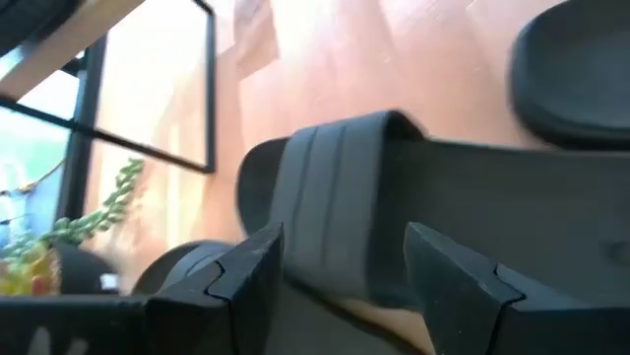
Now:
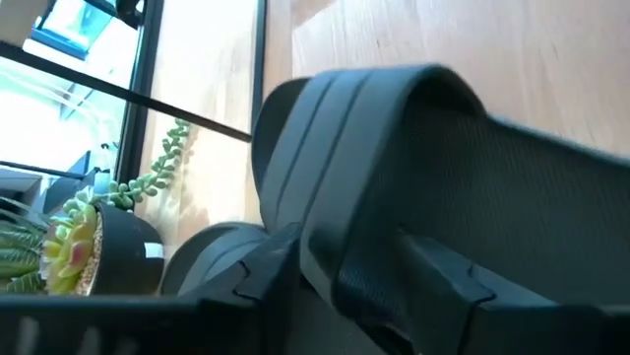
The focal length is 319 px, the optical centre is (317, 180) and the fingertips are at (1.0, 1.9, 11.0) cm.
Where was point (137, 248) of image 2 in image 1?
[95, 279]
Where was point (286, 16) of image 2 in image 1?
[233, 70]
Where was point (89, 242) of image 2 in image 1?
[46, 276]
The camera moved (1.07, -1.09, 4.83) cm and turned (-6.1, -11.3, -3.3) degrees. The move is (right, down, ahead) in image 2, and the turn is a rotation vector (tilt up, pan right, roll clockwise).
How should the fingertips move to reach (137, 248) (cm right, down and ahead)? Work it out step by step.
In image 1: (95, 279)
Lens distortion: small
Corrected for the turn = (95, 279) rotated by (6.1, 11.3, 3.3) degrees = (178, 225)
Disparity in x = 178 − 137 = 41 px
Pixels from centre = 178 − 317 = -139 px
Depth = (focal length × move right − pixels from centre × move ahead) / disparity = (319 × 1.07 − (-139) × 4.83) / 41 = (341.33 − (-671.37)) / 41 = 1012.7 / 41 = 24.7 cm
Right of the camera ≈ -14.2 cm
Down from the camera ≈ 5.2 cm
From the fingertips = (right, down, depth) − fingertips = (-14.2, 5.2, 24.7) − (1.0, 1.9, 11.0) = (-15.2, 3.3, 13.7) cm
If I closed now, would that point be between the fingertips? no
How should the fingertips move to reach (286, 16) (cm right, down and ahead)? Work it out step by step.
In image 1: (233, 70)
Lens distortion: small, but the parallax is too slight for a reliable depth
Estimated depth ≈ 24.7 cm
Right of the camera = (x − centre x) × depth / focal length = (286 − 317) × 24.7 / 319 = -2.4 cm
Down from the camera = (y − centre y) × depth / focal length = (16 − 180) × 24.7 / 319 = -12.7 cm
From the fingertips = (right, down, depth) − fingertips = (-2.4, -12.7, 24.7) − (1.0, 1.9, 11.0) = (-3.4, -14.6, 13.7) cm
If I closed now, would that point be between the fingertips? no
